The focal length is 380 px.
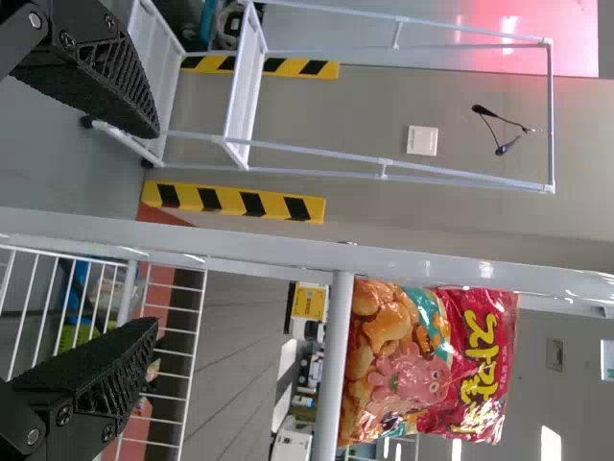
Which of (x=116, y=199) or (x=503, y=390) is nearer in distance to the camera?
(x=503, y=390)

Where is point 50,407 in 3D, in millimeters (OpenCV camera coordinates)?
(-60, 42, 87)

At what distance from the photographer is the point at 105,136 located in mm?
1362

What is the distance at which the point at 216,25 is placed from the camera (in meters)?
1.636

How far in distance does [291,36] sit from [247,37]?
411mm

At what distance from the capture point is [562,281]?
9.01 inches

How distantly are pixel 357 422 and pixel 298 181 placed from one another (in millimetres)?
1385

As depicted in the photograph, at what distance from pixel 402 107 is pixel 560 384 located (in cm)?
256.1

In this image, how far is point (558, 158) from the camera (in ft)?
4.927

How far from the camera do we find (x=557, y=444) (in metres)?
2.777

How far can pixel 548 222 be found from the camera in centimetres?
144.4

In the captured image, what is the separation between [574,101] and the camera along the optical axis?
153.3cm

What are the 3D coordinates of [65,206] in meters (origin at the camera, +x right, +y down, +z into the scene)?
(-0.796, -0.066, 1.236)

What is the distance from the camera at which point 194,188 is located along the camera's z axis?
1610 millimetres

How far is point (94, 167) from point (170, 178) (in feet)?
1.156

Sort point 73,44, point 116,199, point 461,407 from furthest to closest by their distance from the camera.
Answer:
point 116,199
point 461,407
point 73,44

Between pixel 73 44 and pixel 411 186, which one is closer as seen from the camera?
pixel 73 44

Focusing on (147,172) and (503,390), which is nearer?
(503,390)

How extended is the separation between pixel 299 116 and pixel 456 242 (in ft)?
2.861

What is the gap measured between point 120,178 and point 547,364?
3.202 m

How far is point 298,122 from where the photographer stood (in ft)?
5.516

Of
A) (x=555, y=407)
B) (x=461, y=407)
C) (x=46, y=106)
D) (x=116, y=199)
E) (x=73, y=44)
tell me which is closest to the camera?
(x=73, y=44)

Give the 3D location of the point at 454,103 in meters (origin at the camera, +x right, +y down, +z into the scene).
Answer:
(0.628, -0.524, 1.591)
